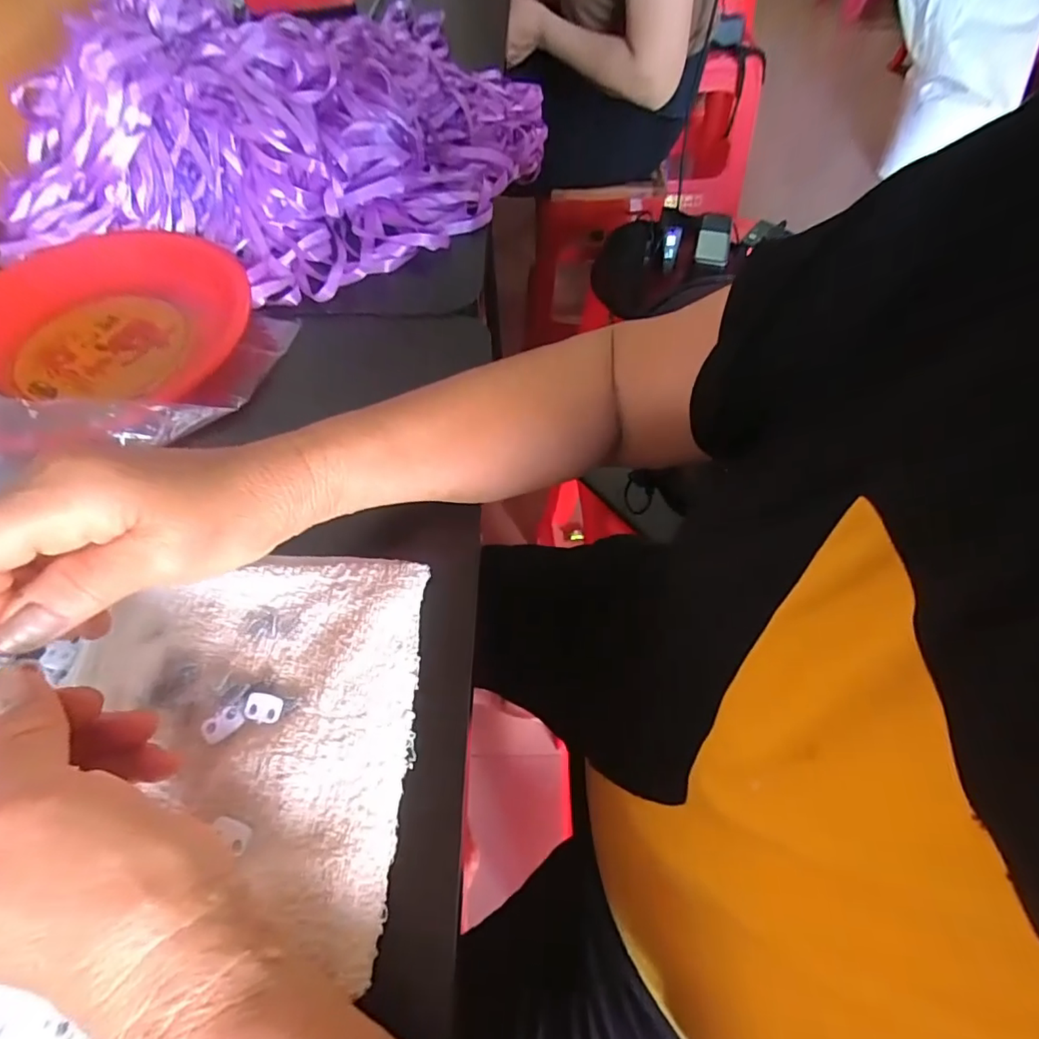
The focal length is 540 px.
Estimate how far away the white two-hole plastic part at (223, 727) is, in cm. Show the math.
Endpoints: (202, 738), (242, 709)
Actual span ~ 2.3 cm
Apparent span = sqrt((242 - 202)**2 + (738 - 709)**2) = 49 px
Depth = focal length * actual span / apparent span = 540 * 2.3 / 49 = 25.3 cm
